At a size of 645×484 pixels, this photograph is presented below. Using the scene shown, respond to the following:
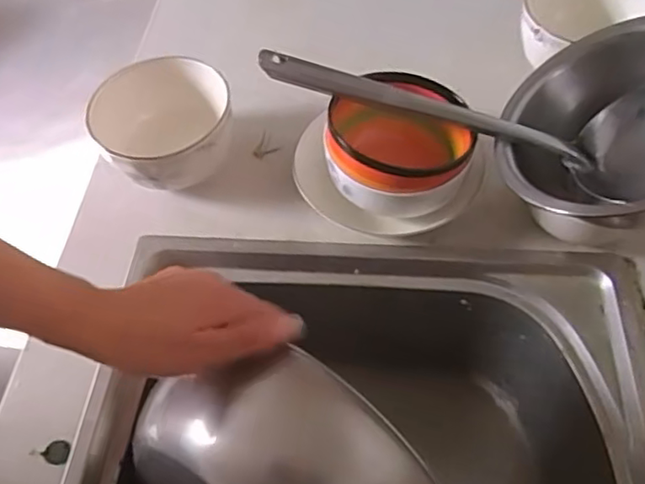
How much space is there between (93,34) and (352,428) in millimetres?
2104

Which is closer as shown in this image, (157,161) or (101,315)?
(101,315)

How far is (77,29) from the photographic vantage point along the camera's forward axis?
214.1cm

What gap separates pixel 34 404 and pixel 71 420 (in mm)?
37

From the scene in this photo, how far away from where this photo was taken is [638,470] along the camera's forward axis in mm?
435

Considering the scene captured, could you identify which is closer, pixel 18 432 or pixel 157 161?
pixel 18 432

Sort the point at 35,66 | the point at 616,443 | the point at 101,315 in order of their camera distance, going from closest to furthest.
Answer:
the point at 101,315
the point at 616,443
the point at 35,66

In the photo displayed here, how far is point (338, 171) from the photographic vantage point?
0.515 meters

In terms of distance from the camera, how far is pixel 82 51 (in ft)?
6.868

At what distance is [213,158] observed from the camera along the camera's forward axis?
1.849 feet

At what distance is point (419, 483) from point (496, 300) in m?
0.203

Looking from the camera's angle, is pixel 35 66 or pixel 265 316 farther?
pixel 35 66

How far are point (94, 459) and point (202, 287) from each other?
0.177 m

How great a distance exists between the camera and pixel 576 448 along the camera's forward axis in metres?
0.581

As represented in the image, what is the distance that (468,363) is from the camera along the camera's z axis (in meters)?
0.618

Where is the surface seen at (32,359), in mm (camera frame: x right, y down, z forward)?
(-236, 96, 501)

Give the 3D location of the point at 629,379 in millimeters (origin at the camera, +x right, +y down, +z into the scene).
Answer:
(233, 105, 467)

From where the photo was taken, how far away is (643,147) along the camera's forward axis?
18.89 inches

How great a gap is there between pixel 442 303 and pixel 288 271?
0.141 meters

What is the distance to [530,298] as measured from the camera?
0.518m

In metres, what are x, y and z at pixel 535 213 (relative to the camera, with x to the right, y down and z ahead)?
(0.181, -0.024, 0.519)

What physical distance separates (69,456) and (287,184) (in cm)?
29.7

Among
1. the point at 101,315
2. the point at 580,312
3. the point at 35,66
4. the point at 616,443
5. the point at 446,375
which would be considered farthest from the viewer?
the point at 35,66
